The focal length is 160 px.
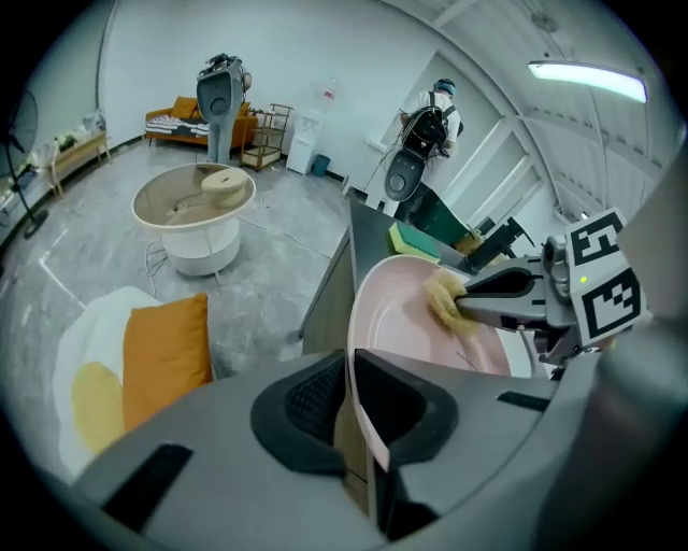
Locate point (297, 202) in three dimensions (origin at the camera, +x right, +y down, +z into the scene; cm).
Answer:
(-48.8, -70.0, 152.8)

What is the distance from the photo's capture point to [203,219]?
20.71 inches

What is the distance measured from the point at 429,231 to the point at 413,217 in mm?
395

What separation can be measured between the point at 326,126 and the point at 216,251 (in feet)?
7.25

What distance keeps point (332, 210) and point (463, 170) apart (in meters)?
2.55

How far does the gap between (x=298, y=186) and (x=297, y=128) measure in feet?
2.50

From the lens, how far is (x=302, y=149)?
173.1 cm

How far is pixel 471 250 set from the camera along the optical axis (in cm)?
247.3

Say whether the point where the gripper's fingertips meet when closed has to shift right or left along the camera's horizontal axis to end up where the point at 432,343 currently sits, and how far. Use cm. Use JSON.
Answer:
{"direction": "right", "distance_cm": 8.4}

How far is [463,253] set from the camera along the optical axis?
102.16 inches

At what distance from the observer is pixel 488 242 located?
1.164 feet

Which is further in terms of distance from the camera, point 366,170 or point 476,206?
point 476,206

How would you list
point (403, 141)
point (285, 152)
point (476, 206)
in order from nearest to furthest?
1. point (403, 141)
2. point (285, 152)
3. point (476, 206)

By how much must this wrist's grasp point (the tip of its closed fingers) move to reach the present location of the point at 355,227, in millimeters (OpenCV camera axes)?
(7, -123, 138)

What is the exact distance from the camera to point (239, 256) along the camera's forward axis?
908mm

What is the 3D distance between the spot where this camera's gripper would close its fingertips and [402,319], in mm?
63

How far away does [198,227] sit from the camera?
44.5 centimetres

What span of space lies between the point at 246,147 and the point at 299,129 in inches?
29.04

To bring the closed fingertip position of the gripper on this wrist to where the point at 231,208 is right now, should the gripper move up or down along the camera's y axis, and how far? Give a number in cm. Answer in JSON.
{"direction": "up", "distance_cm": 31.1}

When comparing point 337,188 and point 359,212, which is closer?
point 359,212

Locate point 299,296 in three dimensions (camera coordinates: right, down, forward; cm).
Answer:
(-27.7, 14.7, 94.5)

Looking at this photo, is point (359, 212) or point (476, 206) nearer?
point (359, 212)

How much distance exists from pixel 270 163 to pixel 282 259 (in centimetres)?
159.1

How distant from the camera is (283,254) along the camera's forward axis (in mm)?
1076

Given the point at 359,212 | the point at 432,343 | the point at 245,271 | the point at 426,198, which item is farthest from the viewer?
the point at 426,198

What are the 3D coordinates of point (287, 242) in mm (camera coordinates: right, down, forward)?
(-433, -219, 1160)

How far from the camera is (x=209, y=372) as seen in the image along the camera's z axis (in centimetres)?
28.9
